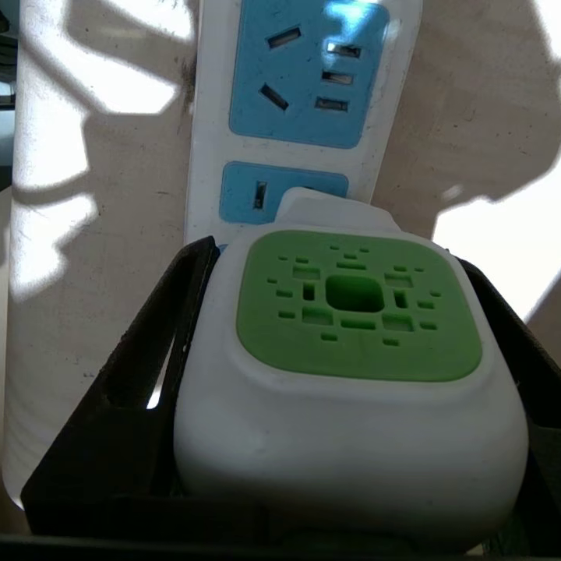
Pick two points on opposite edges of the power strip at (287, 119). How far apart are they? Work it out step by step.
Physical span ≈ 5.4 cm
Opposite edges: (193, 114), (391, 126)
Span in the image = √((391 - 193)² + (126 - 114)²) = 198 px
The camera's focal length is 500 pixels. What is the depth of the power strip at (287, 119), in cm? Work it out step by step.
Depth = focal length × physical span / span in the image = 500 × 5.4 / 198 = 13.6 cm
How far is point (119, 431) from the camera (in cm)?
7.3
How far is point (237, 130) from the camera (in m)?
0.13
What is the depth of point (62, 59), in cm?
14.5
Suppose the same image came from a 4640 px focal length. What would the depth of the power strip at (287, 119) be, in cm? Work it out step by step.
Depth = focal length × physical span / span in the image = 4640 × 5.4 / 198 = 126.5 cm
